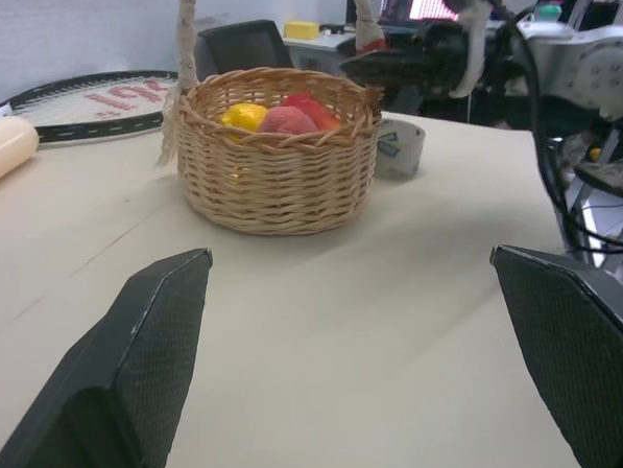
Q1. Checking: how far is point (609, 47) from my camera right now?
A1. It's roughly 11.7 inches from the lens.

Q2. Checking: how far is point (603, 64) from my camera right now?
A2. It's roughly 11.9 inches from the lens.

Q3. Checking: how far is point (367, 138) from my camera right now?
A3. It's roughly 13.9 inches from the lens.

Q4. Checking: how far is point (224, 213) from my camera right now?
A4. It's roughly 14.4 inches from the lens.

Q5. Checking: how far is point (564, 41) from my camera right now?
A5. It's roughly 12.2 inches from the lens.

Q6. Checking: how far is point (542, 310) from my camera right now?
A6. It's roughly 3.2 inches from the lens.

